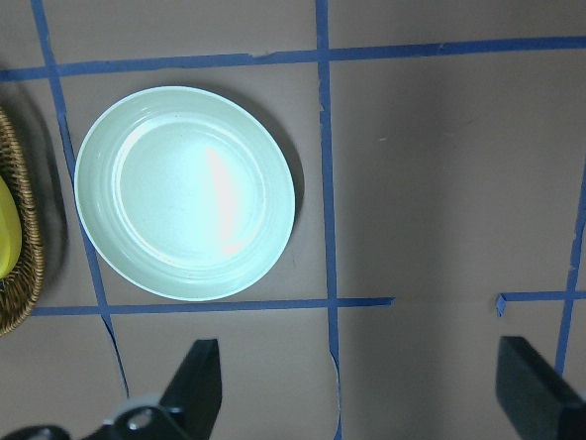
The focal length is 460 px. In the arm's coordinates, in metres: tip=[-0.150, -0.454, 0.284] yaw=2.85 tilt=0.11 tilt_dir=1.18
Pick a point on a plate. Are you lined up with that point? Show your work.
Plate: at (185, 193)
Going straight down, the gripper lands at: (346, 182)
Gap right in the image ≈ -0.151 m
Gap up in the image ≈ -0.008 m
Image right, in the arm's axes = (cos(yaw), sin(yaw)) = (cos(2.85), sin(2.85)) = (-0.958, 0.287)
Image up, in the arm's axes = (-sin(yaw), cos(yaw)) = (-0.287, -0.958)
Move = gap right × image right + gap up × image up = -0.151 × (-0.958, 0.287) + (-0.008) × (-0.287, -0.958) = (0.147, -0.036) m
New position = tip + move = (-0.150, -0.454) + (0.147, -0.036) = (-0.003, -0.490) m
Distance to move = √(0.147² + (-0.036)²) = 0.151 m
Lined up (within 0.02 m)? 0.151 ≥ 0.02, so no
